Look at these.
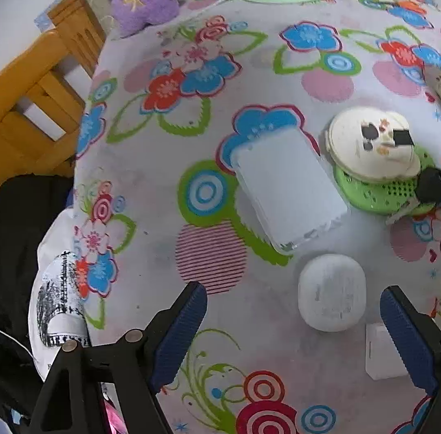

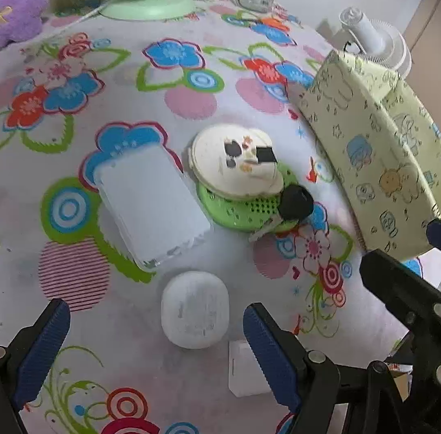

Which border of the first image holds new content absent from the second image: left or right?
left
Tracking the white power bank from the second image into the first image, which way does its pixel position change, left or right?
right
